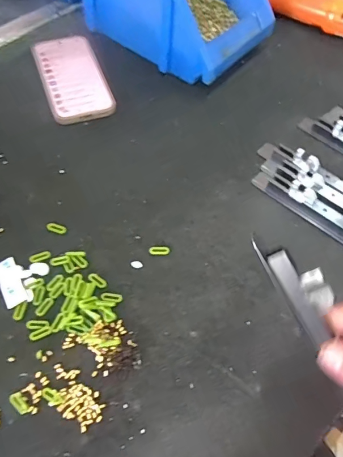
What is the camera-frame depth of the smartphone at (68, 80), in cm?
54.1
